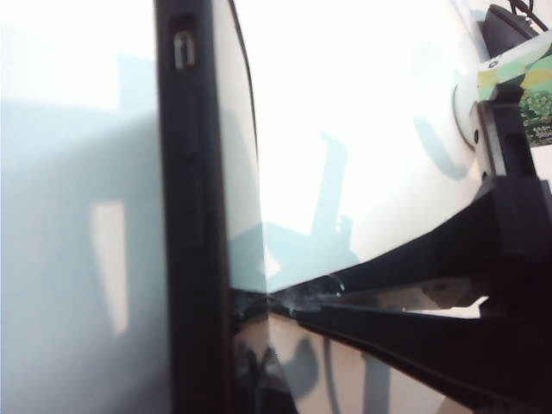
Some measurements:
**Question:** Estimate how far the spot at pixel (204, 53) lies from the spot at pixel (98, 95) in the physical scene. (in centimetres)
**Answer:** 7.0

**Question:** whats closer to the camera the spot at pixel (362, 228) or the spot at pixel (98, 95)
**Answer:** spot at pixel (98, 95)

**Question:** How far does the camera sit from the spot at pixel (204, 53)? (in centimetres)
**Answer:** 6.0

